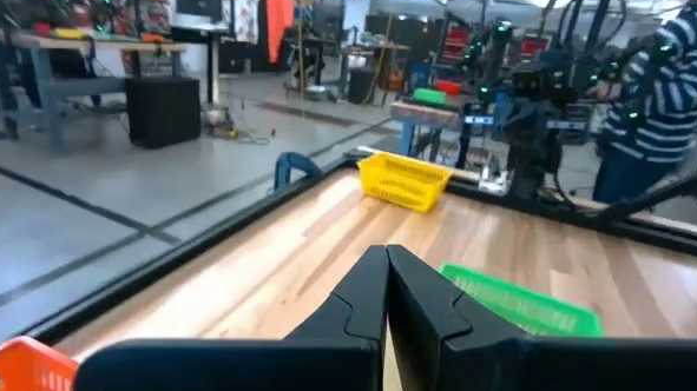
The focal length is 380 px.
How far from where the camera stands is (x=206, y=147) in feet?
11.967

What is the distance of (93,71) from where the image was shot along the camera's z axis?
324.9cm

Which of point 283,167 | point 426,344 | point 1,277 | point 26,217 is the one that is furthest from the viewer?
point 26,217

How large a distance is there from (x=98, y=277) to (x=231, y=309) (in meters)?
1.711

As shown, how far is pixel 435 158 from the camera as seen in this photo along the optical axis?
2999mm

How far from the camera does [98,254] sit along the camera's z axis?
1.891 m

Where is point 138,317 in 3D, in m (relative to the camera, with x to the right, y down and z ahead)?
(-0.197, 0.114, 0.358)

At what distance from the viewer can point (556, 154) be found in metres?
0.671

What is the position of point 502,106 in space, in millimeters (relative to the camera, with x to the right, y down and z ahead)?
(235, -135, 576)

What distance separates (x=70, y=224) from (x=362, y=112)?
4.235 meters

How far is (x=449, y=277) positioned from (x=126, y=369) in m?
0.393

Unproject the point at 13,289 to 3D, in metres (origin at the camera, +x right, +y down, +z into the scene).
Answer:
(-1.399, 0.392, 1.599)

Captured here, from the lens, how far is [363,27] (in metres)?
5.151

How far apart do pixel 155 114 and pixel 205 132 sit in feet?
2.568

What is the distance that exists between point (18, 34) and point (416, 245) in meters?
3.508

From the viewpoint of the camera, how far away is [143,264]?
0.403 meters

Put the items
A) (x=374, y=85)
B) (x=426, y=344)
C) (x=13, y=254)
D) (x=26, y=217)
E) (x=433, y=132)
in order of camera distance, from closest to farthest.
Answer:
(x=426, y=344) → (x=13, y=254) → (x=26, y=217) → (x=433, y=132) → (x=374, y=85)

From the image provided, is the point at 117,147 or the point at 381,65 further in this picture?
the point at 381,65

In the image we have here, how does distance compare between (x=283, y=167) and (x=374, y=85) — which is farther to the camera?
(x=374, y=85)

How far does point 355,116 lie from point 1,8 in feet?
12.592

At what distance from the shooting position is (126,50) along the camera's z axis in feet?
11.073

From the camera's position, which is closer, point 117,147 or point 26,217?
point 26,217

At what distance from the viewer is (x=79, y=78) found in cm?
320.1
